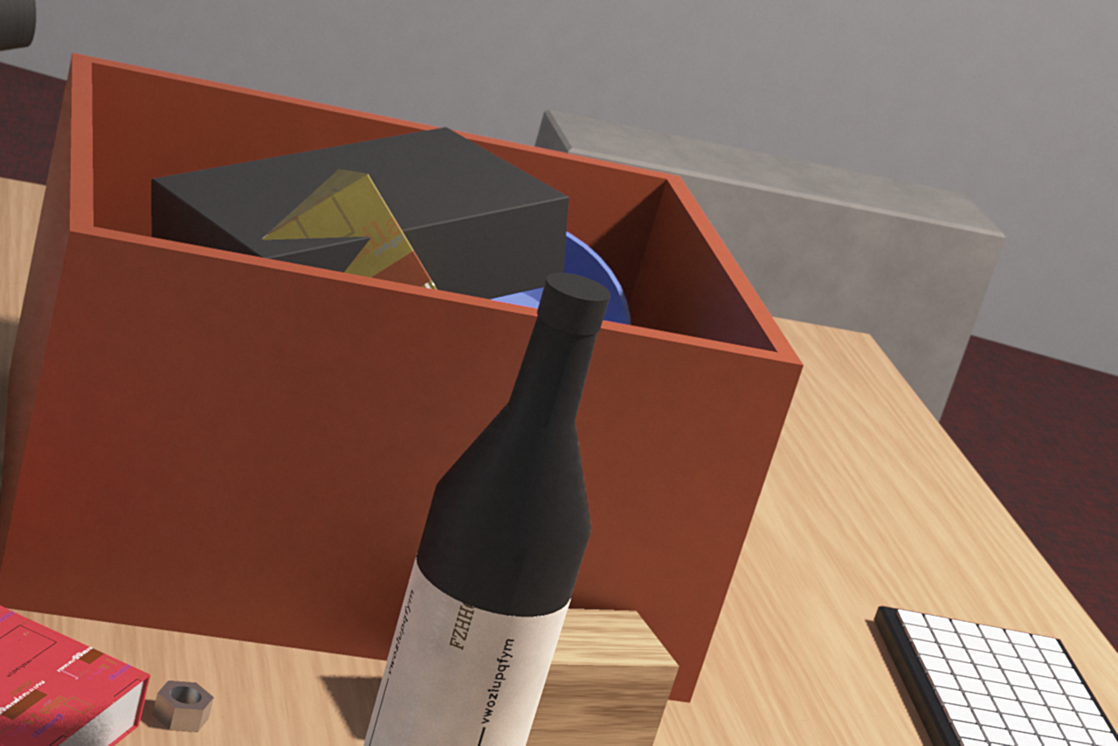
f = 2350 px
1. From the camera's point of view, how much farther is the spot at (39, 197) than the nut at (182, 706) (centimeters)? Answer in JSON.
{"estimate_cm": 62.7}
2. Estimate how far from the lens the bottle at (499, 552) is. Use centimeters. Answer in JSON.
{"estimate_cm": 106.7}
3. Let me know whether the spot at (853, 26) is farther from the camera than 700cm. Answer in JSON.
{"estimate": false}
4. How far back is the spot at (662, 32) relative to the spot at (429, 651), as seen by the camera (centimeters)? Answer in JSON.
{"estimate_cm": 340.5}
5. Could you tell me how far apart the bottle at (499, 552) and the nut at (182, 706) really are (centimeters)? Answer in JSON.
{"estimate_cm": 22.4}
6. Between the spot at (525, 525) and the spot at (17, 557), which is at greater depth? Answer in JSON.
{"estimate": "spot at (17, 557)"}
